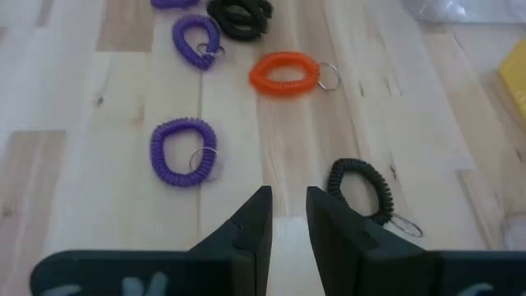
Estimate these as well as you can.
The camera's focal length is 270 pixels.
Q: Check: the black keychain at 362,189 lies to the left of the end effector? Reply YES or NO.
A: NO
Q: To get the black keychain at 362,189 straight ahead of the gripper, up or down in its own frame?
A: down
